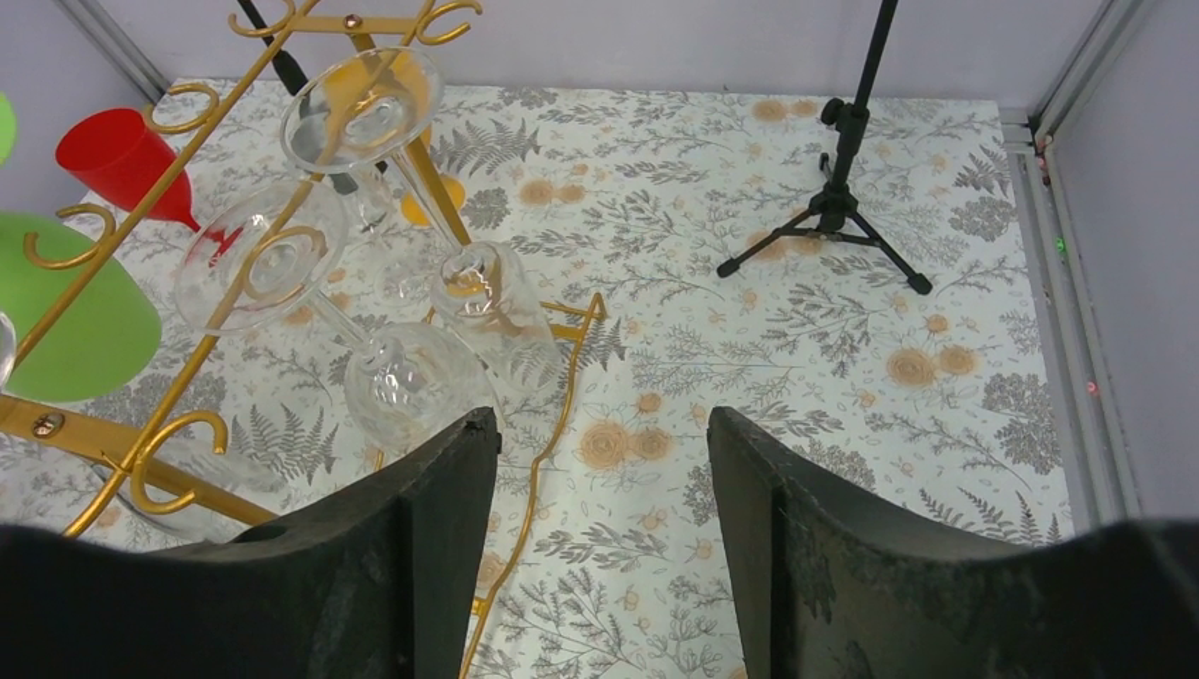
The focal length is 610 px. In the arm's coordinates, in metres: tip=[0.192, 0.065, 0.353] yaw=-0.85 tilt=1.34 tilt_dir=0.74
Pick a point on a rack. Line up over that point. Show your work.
Rack: at (118, 446)
Where the gripper would land: (642, 578)
Gap right in the image ≈ -0.164 m
Gap up in the image ≈ 0.009 m
Image right, in the arm's axes = (cos(yaw), sin(yaw)) = (cos(-0.85), sin(-0.85)) = (0.660, -0.751)
Image up, in the arm's axes = (-sin(yaw), cos(yaw)) = (0.751, 0.660)
Move = gap right · image right + gap up · image up = -0.164 · (0.660, -0.751) + 0.009 · (0.751, 0.660) = (-0.101, 0.129) m
Target = tip + move = (0.192, 0.065) + (-0.101, 0.129) = (0.091, 0.194) m
Length of the move = √((-0.101)² + 0.129²) = 0.164 m
Lined up already (within 0.02 m)? 0.164 ≥ 0.02, so no
